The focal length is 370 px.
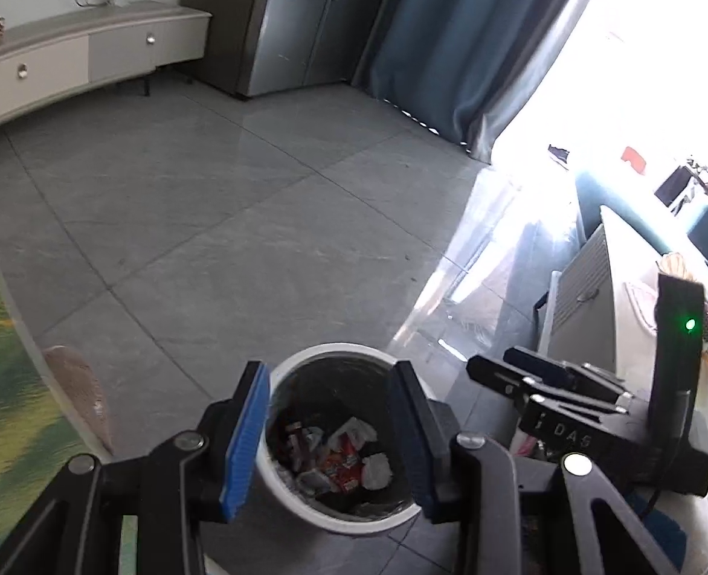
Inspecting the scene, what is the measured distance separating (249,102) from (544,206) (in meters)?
1.60

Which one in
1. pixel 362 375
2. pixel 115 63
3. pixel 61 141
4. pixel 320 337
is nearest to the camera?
pixel 362 375

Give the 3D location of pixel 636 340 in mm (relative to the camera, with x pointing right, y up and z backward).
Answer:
(503, -99, -514)

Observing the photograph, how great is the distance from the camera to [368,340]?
0.85m

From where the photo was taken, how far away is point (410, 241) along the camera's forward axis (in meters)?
1.16

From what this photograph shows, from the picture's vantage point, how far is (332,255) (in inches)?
39.32

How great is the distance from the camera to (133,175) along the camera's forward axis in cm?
94.5

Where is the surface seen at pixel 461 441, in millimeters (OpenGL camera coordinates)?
(25, -35, -78)

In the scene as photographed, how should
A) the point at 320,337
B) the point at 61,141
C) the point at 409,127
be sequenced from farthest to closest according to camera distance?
the point at 409,127 > the point at 61,141 > the point at 320,337

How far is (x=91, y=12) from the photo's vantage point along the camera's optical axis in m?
0.88

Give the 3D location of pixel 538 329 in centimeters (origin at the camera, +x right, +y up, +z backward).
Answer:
(60.4, -14.0, -110.4)

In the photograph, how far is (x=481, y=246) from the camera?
1.30 meters

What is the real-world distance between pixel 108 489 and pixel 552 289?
117.1 cm

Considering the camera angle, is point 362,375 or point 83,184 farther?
point 83,184

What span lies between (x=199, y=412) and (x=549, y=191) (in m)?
2.21

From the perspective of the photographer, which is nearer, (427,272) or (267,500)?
(267,500)

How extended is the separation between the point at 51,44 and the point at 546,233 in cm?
220.6

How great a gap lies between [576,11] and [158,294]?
1998 mm

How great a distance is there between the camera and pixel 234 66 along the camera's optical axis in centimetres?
135.6

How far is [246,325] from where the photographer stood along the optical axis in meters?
0.77

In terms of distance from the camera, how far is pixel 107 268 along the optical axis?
0.72 meters

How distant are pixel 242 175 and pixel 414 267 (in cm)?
60.9

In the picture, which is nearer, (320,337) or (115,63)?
(320,337)
